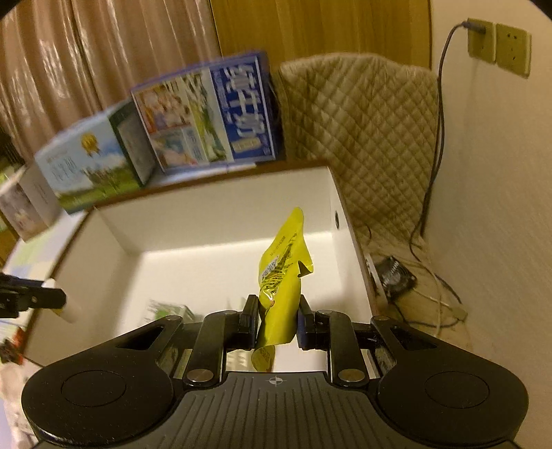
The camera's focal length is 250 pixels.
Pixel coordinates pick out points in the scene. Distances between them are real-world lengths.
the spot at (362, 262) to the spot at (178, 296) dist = 24.3 cm.
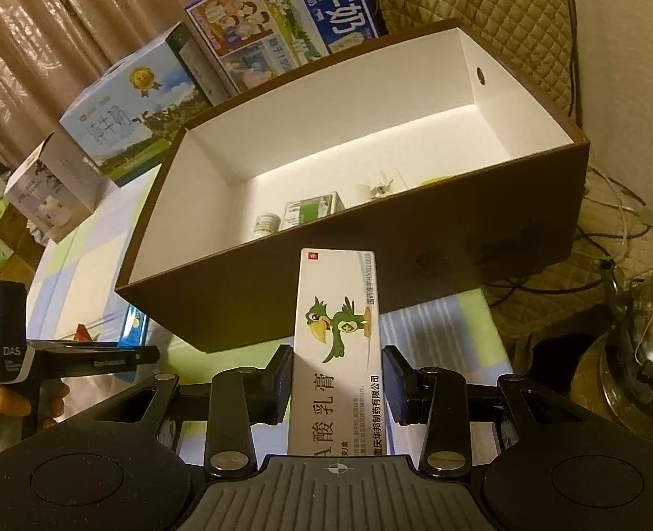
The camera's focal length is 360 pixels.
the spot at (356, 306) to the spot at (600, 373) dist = 50.4 cm.
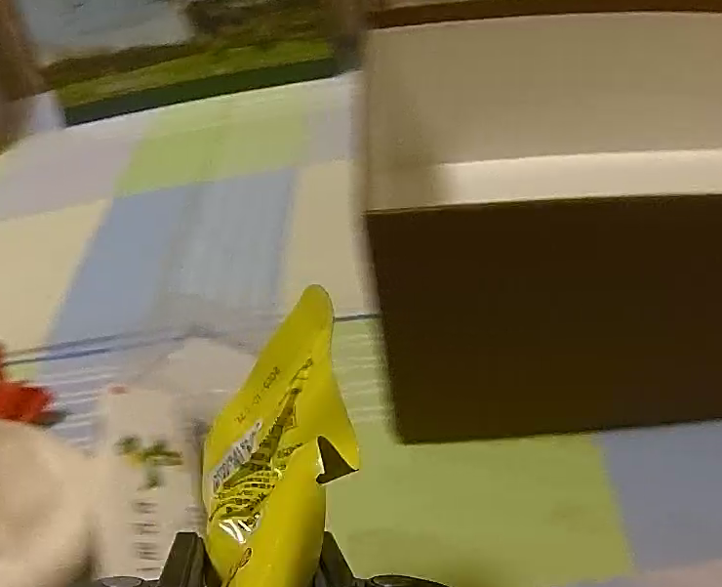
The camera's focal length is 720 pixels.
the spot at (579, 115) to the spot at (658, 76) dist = 6.3 cm.
